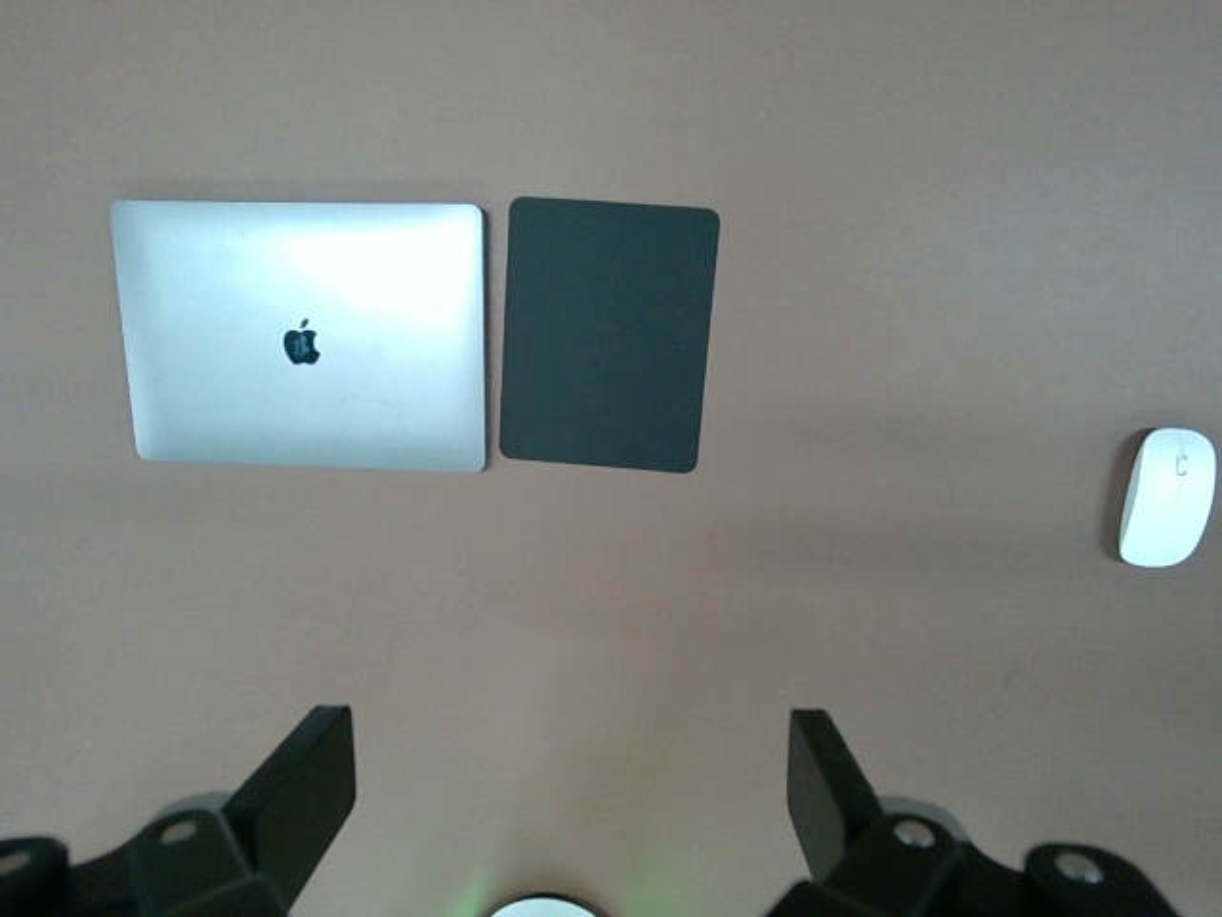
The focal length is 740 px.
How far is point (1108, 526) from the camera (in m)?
0.598
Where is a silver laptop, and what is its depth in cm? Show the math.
Pixel: (298, 333)
Edges: (123, 334), (482, 338)
Span in the image = sqrt((482 - 123)^2 + (338 - 334)^2) = 359 px
Physical span: about 30.4 cm
Distance from the camera = focal length * physical span / span in the image = 740 * 30.4 / 359 = 62.7 cm
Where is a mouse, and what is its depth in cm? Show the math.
Pixel: (1169, 501)
Edges: (1154, 565), (1184, 431)
Span in the image = sqrt((1184 - 1154)^2 + (565 - 431)^2) = 137 px
Physical span: about 10.8 cm
Distance from the camera = focal length * physical span / span in the image = 740 * 10.8 / 137 = 58.3 cm
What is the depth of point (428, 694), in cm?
66.3
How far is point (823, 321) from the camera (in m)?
0.579
